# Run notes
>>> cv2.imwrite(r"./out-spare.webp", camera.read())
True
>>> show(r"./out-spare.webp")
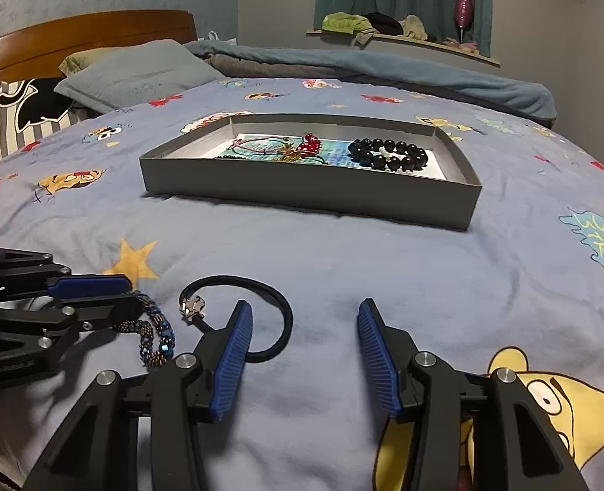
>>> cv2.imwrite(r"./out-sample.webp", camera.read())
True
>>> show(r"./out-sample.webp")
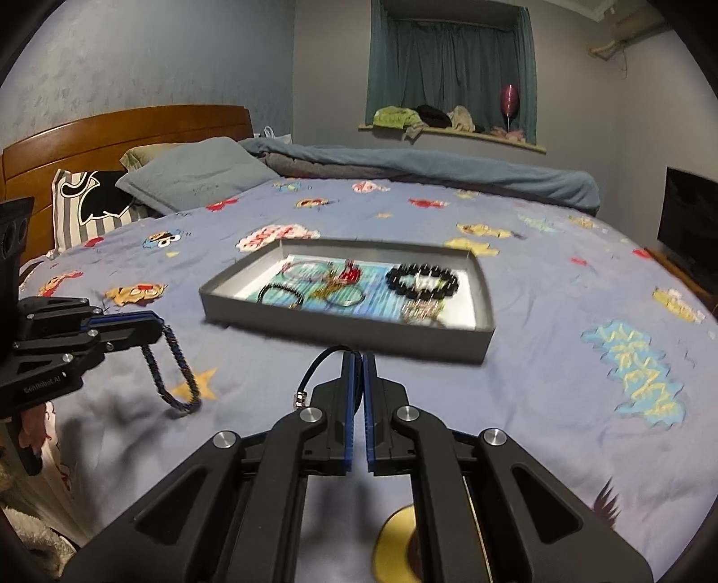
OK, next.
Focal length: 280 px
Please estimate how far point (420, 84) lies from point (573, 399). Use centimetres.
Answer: around 306.3cm
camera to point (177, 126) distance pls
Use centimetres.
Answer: around 105.9cm
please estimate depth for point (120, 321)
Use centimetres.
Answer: around 12.5cm
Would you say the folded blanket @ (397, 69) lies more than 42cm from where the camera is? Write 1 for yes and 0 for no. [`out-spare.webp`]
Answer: 1
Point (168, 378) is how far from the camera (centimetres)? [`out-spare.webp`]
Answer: around 6.8cm
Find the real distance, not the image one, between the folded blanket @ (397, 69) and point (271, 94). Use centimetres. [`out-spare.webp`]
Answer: around 62.6cm
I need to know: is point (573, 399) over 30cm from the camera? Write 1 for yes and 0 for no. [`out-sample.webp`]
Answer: 0
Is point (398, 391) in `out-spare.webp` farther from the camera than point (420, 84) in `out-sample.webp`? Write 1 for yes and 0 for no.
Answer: 0
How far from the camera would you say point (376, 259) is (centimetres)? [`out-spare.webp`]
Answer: around 15.2cm
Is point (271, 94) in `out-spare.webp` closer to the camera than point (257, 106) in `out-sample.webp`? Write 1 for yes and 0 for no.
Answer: 1
